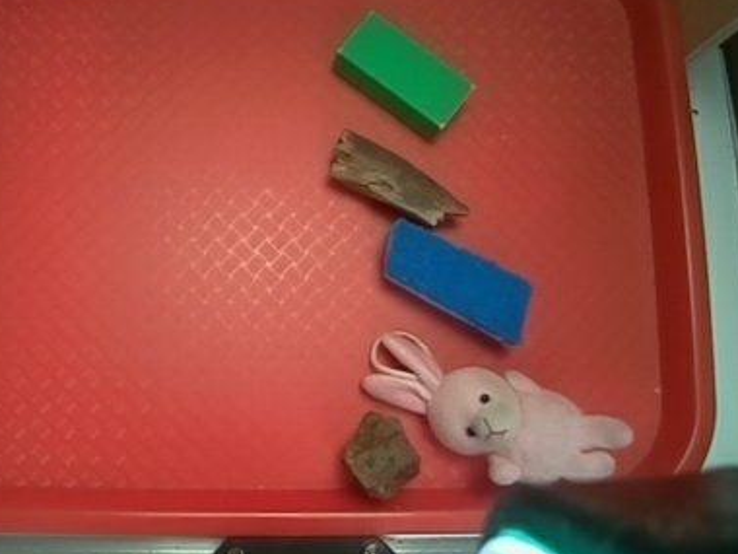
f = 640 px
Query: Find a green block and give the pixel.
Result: (404,72)
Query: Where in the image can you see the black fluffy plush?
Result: black fluffy plush not visible
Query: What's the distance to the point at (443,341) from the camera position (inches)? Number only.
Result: 11.8
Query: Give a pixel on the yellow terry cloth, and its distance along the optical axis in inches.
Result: not in frame
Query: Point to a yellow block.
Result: no yellow block in this image
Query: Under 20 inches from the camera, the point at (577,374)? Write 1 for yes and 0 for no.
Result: 1
